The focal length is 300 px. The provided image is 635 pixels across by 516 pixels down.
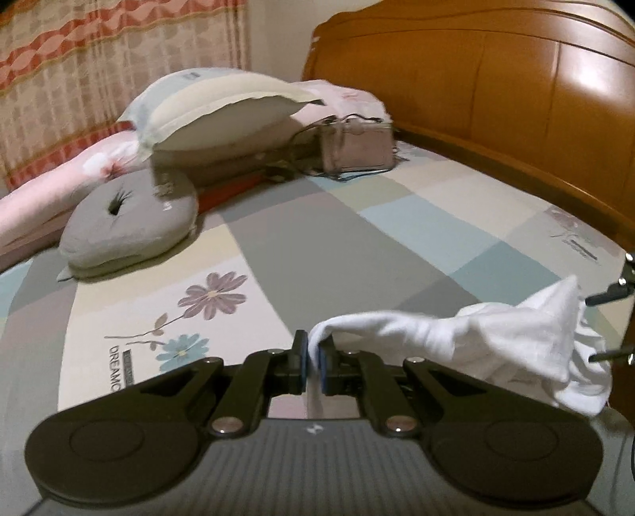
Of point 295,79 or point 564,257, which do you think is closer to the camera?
point 564,257

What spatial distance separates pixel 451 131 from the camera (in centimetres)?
83.1

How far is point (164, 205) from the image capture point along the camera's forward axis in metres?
0.53

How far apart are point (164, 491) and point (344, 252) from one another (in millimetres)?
456

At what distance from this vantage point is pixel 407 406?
0.213ft

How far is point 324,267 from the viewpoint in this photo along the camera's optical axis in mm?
450

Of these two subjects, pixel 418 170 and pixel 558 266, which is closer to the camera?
pixel 558 266

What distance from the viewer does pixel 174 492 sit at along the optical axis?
35 millimetres

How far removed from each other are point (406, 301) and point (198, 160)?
60.6cm

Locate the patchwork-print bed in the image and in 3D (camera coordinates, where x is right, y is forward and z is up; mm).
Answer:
(357, 246), at (71, 488, 34)

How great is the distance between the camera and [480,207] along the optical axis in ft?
1.91

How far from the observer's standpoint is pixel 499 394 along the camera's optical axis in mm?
62

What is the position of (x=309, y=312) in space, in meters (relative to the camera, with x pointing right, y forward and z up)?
(-0.007, 0.379, -0.059)

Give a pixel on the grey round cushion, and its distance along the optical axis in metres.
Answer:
(126, 230), 0.469 metres

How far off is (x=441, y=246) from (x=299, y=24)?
2.06 meters

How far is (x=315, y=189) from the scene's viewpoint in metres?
0.68

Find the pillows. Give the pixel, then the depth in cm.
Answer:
(222, 115), 54.2 cm

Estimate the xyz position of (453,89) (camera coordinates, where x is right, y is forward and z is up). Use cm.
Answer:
(45.0, 75.5, 57.7)

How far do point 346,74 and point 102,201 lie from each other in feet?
3.93

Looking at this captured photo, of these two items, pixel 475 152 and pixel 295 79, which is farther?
pixel 295 79
